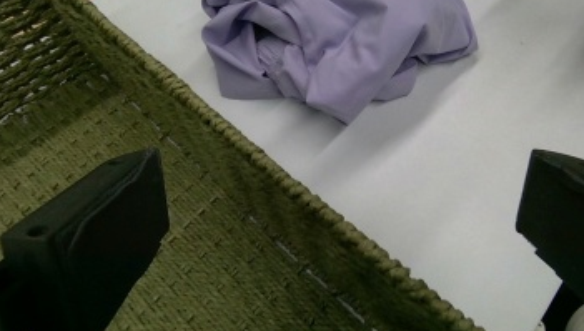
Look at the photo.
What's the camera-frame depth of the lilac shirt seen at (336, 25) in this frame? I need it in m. 0.267 m
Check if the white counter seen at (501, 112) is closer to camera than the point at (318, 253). nope
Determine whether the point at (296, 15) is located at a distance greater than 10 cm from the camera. yep
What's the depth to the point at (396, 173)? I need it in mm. 267 mm
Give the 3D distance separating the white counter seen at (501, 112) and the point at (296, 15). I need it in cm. 18.4 cm
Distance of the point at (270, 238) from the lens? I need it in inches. 9.7 in
